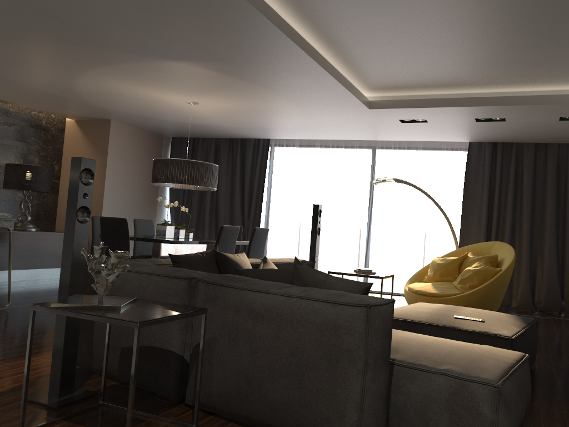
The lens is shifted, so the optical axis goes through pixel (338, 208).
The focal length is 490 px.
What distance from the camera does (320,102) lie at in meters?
5.82

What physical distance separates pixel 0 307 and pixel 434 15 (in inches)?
192

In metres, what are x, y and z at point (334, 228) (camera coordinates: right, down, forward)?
(-0.06, 0.34, 8.43)

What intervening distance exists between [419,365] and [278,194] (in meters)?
6.71

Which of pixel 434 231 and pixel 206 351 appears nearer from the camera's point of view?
pixel 206 351

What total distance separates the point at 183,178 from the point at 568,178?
5391 mm

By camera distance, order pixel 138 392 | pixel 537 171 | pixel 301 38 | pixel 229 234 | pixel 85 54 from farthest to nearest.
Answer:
pixel 537 171 → pixel 229 234 → pixel 85 54 → pixel 301 38 → pixel 138 392

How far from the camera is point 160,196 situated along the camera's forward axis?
29.5 feet

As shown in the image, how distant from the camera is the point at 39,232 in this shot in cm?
696

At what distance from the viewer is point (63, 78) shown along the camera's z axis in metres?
5.58

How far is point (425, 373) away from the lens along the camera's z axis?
2213mm

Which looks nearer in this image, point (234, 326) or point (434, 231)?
point (234, 326)

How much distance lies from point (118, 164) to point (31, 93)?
5.82 feet

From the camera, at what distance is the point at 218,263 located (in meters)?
3.72

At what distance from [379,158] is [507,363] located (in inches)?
244

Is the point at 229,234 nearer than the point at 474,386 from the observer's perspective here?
No

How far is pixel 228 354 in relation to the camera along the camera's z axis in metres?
2.36

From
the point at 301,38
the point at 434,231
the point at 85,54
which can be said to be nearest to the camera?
the point at 301,38

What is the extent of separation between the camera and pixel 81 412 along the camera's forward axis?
239 cm

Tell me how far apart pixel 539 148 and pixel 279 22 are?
16.6 feet

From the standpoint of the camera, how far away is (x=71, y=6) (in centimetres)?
362

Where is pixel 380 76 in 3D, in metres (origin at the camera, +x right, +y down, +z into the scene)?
(0.46, -1.43, 5.29)

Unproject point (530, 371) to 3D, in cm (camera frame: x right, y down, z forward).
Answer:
(150, 127, 380)
